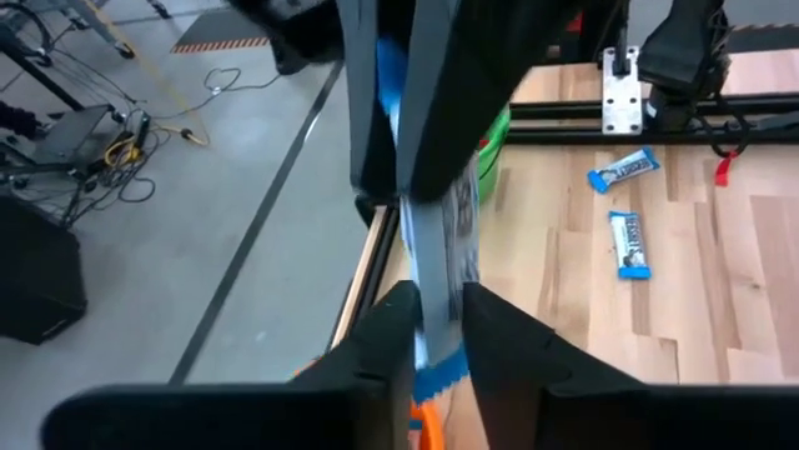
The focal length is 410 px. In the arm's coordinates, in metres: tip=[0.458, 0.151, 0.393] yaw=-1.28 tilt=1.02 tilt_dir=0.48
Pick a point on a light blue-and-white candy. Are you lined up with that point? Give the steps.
Light blue-and-white candy: pixel (440, 238)
Going straight down, the gripper lands at: (440, 299)
Error right in the image ≈ 0.004 m
Error up in the image ≈ 0.006 m
Image right, in the arm's axes = (cos(yaw), sin(yaw)) = (cos(-1.28), sin(-1.28)) = (0.287, -0.958)
Image up, in the arm's axes = (-sin(yaw), cos(yaw)) = (0.958, 0.287)
Move = error right · image right + error up · image up = 0.004 · (0.287, -0.958) + 0.006 · (0.958, 0.287) = (0.007, -0.002) m
Target = tip + move = (0.458, 0.151) + (0.007, -0.002) = (0.465, 0.149) m
Length of the move = √(0.007² + (-0.002)²) = 0.007 m
Lined up (within 0.02 m)? 0.007 < 0.02, so yes
